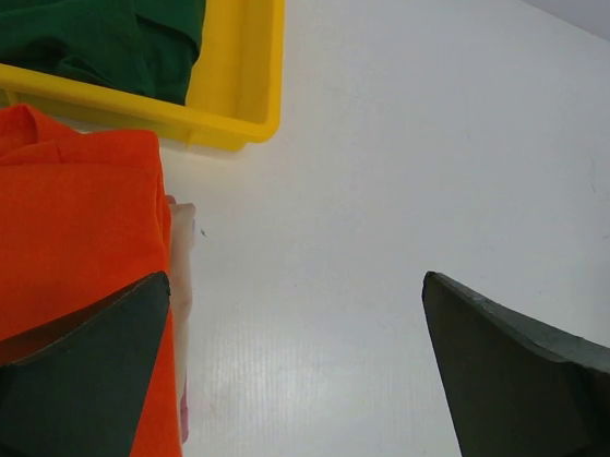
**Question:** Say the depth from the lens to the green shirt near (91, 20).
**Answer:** The green shirt near (91, 20) appears at a camera distance of 11.8 in.

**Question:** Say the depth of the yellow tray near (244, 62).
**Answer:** The yellow tray near (244, 62) appears at a camera distance of 15.3 in.

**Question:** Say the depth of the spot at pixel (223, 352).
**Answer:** The spot at pixel (223, 352) appears at a camera distance of 12.9 in.

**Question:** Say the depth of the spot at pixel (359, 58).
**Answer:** The spot at pixel (359, 58) appears at a camera distance of 18.4 in.

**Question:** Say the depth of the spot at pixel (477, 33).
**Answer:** The spot at pixel (477, 33) appears at a camera distance of 22.1 in.

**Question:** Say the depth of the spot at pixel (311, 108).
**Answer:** The spot at pixel (311, 108) appears at a camera distance of 16.7 in.

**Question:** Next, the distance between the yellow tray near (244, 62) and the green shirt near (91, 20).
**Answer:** Measured in 3D, the distance from the yellow tray near (244, 62) to the green shirt near (91, 20) is 5.1 in.

